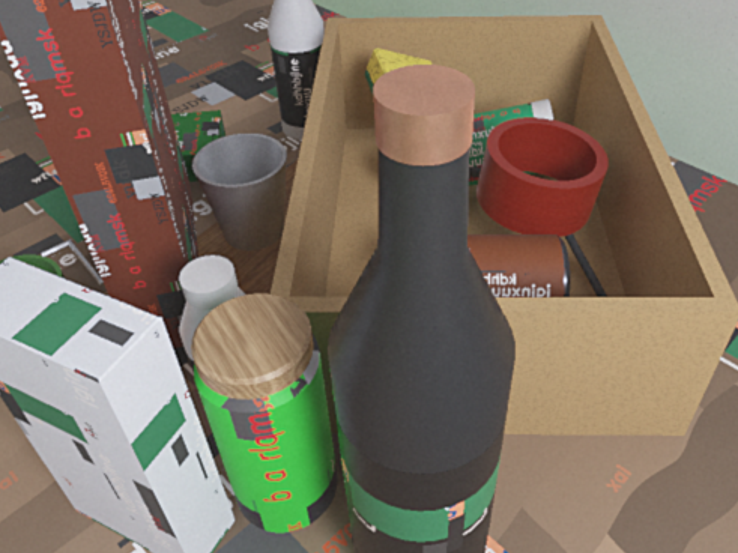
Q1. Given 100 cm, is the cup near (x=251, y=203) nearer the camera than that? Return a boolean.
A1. true

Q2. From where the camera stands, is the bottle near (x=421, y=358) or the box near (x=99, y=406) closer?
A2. the bottle

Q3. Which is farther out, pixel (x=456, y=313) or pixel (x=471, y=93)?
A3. pixel (x=456, y=313)

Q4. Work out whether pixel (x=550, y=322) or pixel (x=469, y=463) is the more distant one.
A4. pixel (x=550, y=322)

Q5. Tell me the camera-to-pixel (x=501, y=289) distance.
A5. about 48.6 cm

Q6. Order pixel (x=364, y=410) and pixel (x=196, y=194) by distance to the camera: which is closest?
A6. pixel (x=364, y=410)

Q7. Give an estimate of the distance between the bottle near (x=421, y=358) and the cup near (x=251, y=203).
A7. about 34.4 cm

